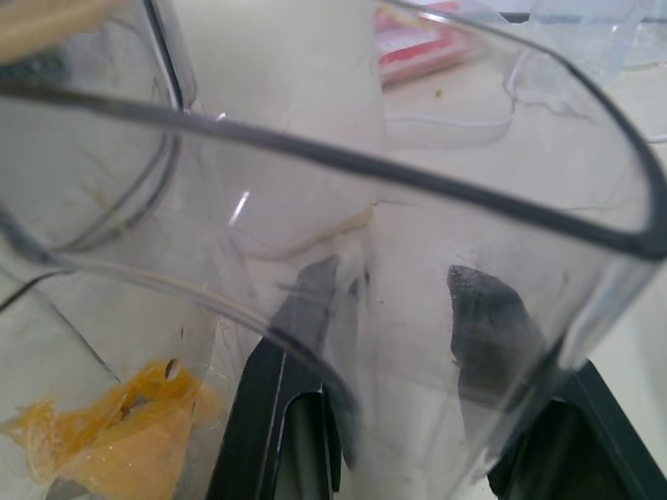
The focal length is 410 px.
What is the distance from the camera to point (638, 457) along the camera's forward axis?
5.7 cm

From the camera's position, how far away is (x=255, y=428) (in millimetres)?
57

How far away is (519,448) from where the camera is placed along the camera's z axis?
0.07m

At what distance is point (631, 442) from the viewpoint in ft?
0.20

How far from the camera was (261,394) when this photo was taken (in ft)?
0.20

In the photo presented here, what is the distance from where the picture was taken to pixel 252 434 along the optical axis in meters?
0.06
